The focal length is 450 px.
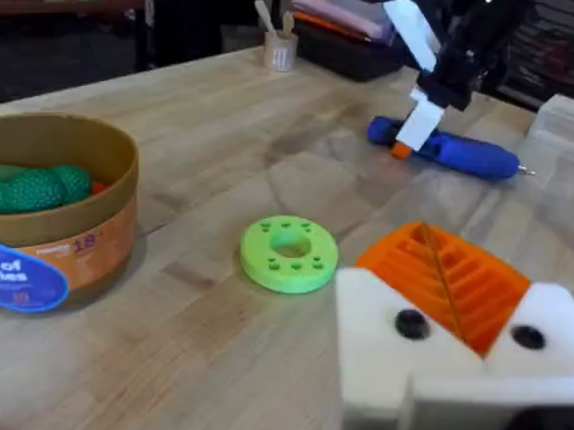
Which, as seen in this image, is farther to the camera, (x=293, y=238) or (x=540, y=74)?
(x=540, y=74)

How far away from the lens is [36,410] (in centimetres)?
28.4

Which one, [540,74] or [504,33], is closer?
[504,33]

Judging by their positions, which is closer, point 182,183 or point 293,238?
point 293,238

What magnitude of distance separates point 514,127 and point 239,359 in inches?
26.74

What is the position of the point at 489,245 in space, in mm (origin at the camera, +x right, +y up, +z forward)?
(224, -33, 482)

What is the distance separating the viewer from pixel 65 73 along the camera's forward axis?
8.356ft

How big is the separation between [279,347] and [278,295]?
54 millimetres

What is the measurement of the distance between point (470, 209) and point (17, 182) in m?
0.464

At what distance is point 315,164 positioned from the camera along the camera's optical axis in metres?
0.575

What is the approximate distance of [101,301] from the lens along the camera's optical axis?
358 mm

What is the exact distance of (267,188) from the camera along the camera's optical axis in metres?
0.514

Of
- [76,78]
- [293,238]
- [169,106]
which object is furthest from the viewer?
[76,78]

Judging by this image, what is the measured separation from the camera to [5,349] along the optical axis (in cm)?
31.6

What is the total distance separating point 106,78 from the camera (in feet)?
8.444

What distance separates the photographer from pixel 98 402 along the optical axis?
293mm

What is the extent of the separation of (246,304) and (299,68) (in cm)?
60.5

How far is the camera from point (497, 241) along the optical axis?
1.608ft

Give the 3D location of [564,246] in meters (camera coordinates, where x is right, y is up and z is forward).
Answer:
(0.322, -0.036, 0.501)

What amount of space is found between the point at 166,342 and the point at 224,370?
49mm

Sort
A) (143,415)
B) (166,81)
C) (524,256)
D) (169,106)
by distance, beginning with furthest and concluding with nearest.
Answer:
(166,81) > (169,106) > (524,256) > (143,415)

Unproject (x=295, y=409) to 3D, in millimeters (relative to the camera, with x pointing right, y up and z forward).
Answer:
(6, -132, 303)

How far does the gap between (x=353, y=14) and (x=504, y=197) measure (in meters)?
0.464
